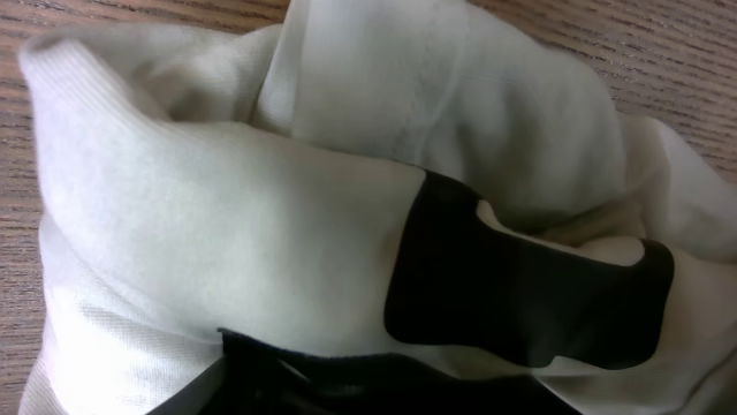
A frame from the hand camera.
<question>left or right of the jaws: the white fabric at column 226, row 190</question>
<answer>Left, judging by the image.</answer>
